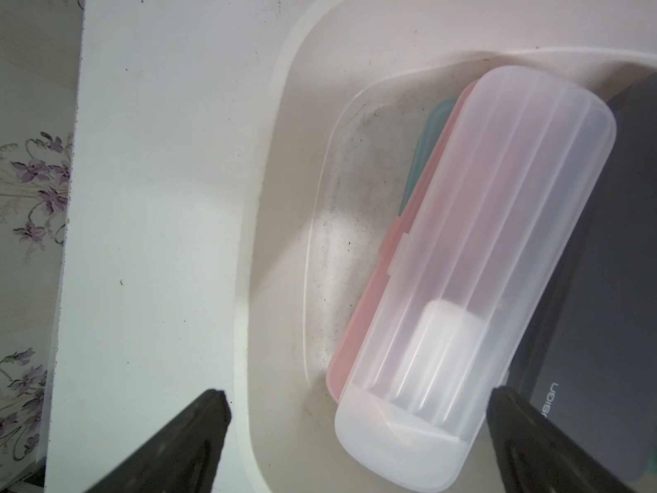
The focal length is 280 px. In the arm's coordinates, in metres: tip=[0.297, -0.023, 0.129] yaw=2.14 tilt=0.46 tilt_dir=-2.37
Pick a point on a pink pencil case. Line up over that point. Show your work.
Pink pencil case: pixel (351, 342)
Spot straight below the gripper: (371, 338)
Gap right in the picture ≈ -0.012 m
Gap up in the picture ≈ -0.006 m
Picture right, in the arm's axes = (cos(yaw), sin(yaw)) = (cos(2.14), sin(2.14)) = (-0.539, 0.842)
Picture up, in the arm's axes = (-sin(yaw), cos(yaw)) = (-0.842, -0.539)
Move = gap right · picture right + gap up · picture up = -0.012 · (-0.539, 0.842) + (-0.006) · (-0.842, -0.539) = (0.012, -0.007) m
Target = tip + move = (0.297, -0.023) + (0.012, -0.007) = (0.309, -0.030) m
Distance to move = √(0.012² + (-0.007)²) = 0.014 m
Lined up before the move (within 0.02 m)? 0.014 < 0.02, so yes
